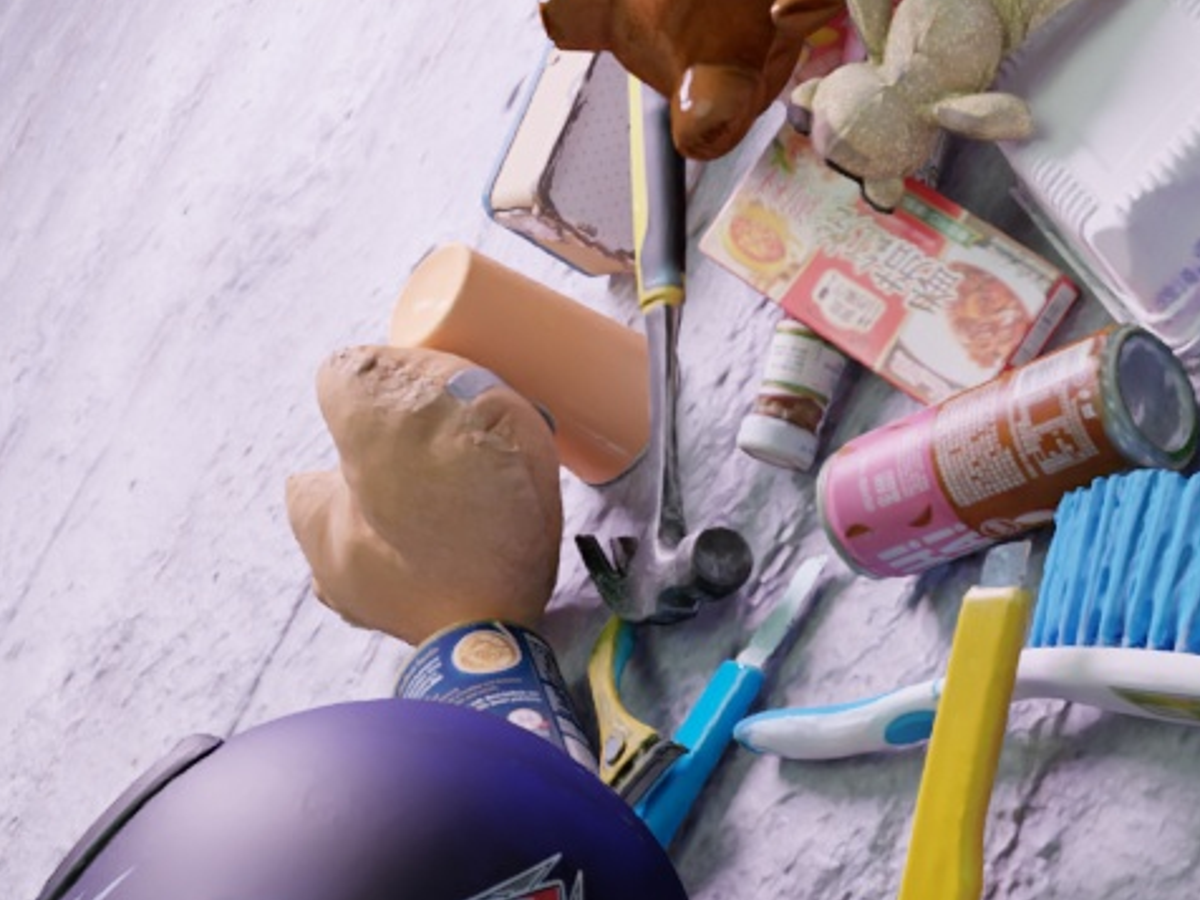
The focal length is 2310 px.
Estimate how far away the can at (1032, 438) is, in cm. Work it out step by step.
Edges: (825, 534), (1189, 377)
Actual size across the line of sight ≈ 14.7 cm
Size in pixels = √((1189 − 825)² + (534 − 377)²) = 396 px
Distance = focal length × actual size ÷ size in pixels = 2310 × 14.7 ÷ 396 = 85.8 cm
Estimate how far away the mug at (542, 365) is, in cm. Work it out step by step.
Edges: (411, 271), (650, 442)
Actual size across the line of sight ≈ 13.9 cm
Size in pixels = √((650 − 411)² + (442 − 271)²) = 294 px
Distance = focal length × actual size ÷ size in pixels = 2310 × 13.9 ÷ 294 = 109.2 cm
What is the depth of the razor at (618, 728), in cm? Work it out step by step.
Edges: (593, 641), (652, 787)
Actual size across the line of sight ≈ 6.7 cm
Size in pixels = √((652 − 593)² + (787 − 641)²) = 157 px
Distance = focal length × actual size ÷ size in pixels = 2310 × 6.7 ÷ 157 = 98.6 cm
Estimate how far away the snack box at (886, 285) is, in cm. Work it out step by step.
Edges: (743, 173), (1033, 360)
Actual size across the line of sight ≈ 14.2 cm
Size in pixels = √((1033 − 743)² + (360 − 173)²) = 345 px
Distance = focal length × actual size ÷ size in pixels = 2310 × 14.2 ÷ 345 = 95.1 cm
